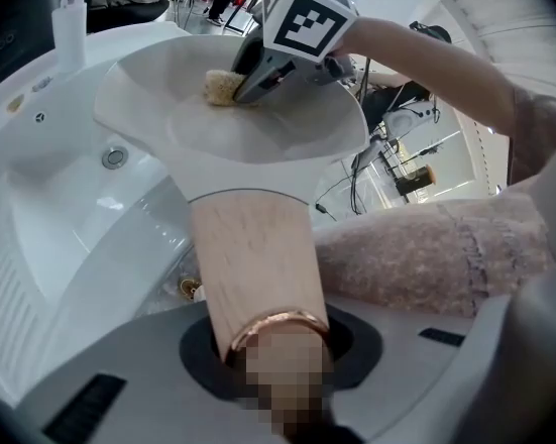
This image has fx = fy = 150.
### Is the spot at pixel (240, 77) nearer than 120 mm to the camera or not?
no

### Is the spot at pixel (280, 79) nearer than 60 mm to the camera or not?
no

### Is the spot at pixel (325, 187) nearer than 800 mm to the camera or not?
no

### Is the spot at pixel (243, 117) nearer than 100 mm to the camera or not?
no

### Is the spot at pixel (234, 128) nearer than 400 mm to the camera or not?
yes

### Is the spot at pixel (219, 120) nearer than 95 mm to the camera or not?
no

